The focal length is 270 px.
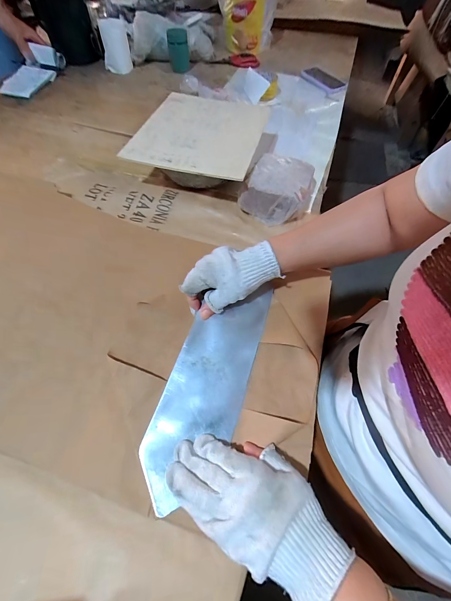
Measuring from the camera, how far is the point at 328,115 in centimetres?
74.0

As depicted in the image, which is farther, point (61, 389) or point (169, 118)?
point (169, 118)

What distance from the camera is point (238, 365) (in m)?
0.354

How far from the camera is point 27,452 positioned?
300 mm

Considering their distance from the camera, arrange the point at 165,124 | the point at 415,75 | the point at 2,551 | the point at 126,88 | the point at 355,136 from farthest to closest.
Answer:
the point at 355,136
the point at 415,75
the point at 126,88
the point at 165,124
the point at 2,551

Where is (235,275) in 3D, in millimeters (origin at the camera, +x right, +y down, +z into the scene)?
(13, -33, 350)

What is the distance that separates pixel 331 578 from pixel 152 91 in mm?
1129

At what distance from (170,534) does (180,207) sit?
498 millimetres

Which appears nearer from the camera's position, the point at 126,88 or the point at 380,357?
the point at 380,357

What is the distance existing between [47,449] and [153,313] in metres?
0.200

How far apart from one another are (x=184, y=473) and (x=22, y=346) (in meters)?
0.267

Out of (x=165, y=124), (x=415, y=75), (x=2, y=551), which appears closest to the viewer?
(x=2, y=551)

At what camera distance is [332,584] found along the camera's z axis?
20.9 centimetres

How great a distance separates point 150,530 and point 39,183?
559 millimetres

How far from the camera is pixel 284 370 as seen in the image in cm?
35.3

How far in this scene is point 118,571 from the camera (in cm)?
25.2

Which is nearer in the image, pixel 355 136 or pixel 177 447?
pixel 177 447

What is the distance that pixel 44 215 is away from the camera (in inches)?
16.60

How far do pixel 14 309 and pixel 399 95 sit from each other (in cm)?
242.7

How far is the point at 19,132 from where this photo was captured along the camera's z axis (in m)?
0.701

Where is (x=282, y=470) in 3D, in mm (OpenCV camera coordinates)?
(58, 173, 270)

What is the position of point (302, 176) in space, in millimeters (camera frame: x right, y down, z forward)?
(146, -237, 504)

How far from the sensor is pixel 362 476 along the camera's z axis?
0.304 meters
